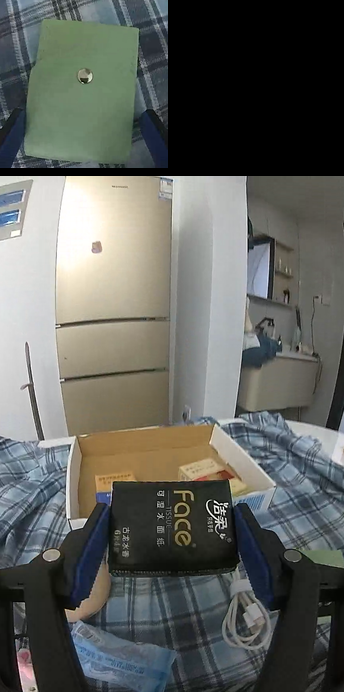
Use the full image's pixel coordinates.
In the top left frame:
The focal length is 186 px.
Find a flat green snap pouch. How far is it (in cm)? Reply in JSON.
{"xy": [83, 90], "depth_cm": 11.8}
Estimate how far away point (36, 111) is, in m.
0.12
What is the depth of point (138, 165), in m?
0.11
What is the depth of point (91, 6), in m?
0.13
